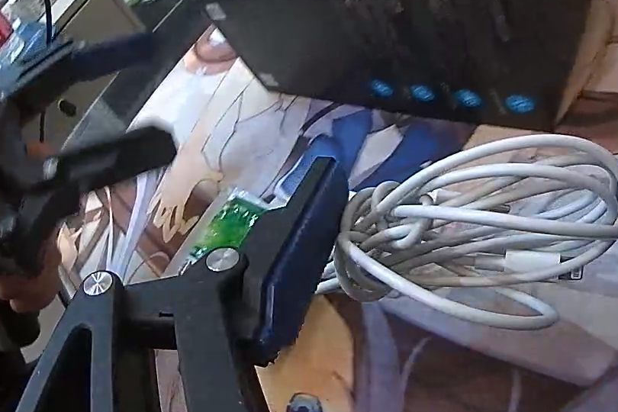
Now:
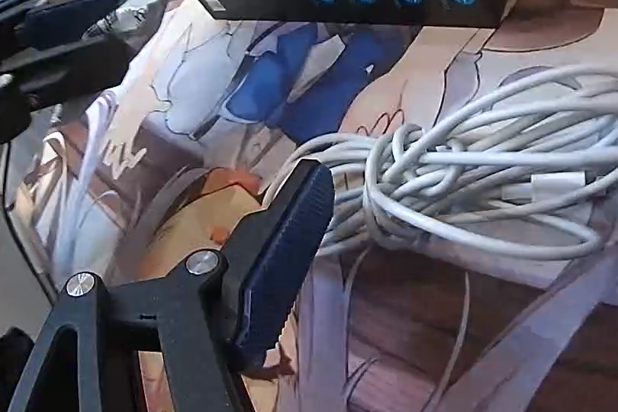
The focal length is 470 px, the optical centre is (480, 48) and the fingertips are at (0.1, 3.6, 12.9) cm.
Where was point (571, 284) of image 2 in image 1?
[611, 383]
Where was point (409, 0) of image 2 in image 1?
[466, 103]
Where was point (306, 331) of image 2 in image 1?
[363, 410]
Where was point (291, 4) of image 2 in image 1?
[347, 90]
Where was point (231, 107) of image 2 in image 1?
[286, 187]
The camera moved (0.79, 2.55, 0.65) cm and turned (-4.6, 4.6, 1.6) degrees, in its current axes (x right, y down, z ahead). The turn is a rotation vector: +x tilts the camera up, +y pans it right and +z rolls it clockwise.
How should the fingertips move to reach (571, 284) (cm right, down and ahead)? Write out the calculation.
Match in image 1: (611, 383)
Lens distortion: too large to triangulate
Depth by eye: about 11.2 cm
Right of the camera: about 2.4 cm
Down from the camera: about 6.3 cm
From the fingertips = (right, down, depth) - fingertips = (2.4, 6.3, 11.2) - (0.1, 3.6, 12.9) = (2.3, 2.7, -1.7) cm
Between the fingers? no
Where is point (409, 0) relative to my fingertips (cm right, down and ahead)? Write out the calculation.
Match in image 1: (466, 103)
Lens distortion: small
Corrected for the turn = (466, 103) rotated by (4.6, -4.6, -1.6) degrees = (429, 66)
Parallax in y = 66 - 0 = 66 px
Pixels from centre = 66 - 48 = 18 px
Depth = (focal length * move down - pixels from centre * move ahead) / parallax = (470 * 2.55 - 18 * 0.65) / 66 = (1198.5 - 11.7) / 66 = 1186.8 / 66 = 18.0 cm
Right of the camera = (x - centre x) * depth / focal length = (409 - 480) * 18.0 / 470 = -2.7 cm
Down from the camera = (y - centre y) * depth / focal length = (0 - 48) * 18.0 / 470 = -1.8 cm
From the fingertips = (right, down, depth) - fingertips = (-2.7, -1.8, 18.0) - (0.1, 3.6, 12.9) = (-2.8, -5.4, 5.1) cm
Between the fingers? no
